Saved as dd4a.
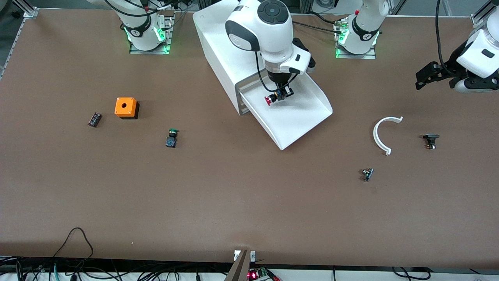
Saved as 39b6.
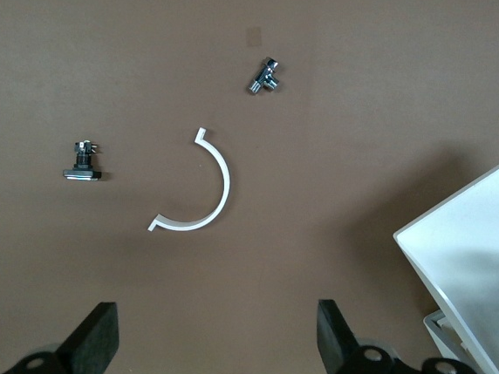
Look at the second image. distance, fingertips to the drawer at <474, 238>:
39.4 cm
